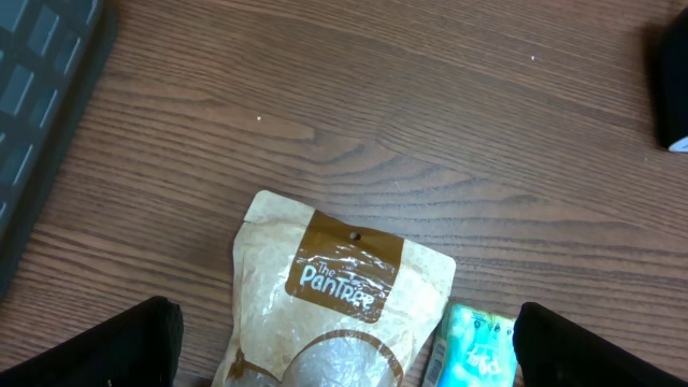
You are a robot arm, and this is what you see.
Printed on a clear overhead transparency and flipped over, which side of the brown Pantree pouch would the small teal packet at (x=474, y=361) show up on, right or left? Left.
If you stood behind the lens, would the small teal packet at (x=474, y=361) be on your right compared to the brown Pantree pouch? Yes.
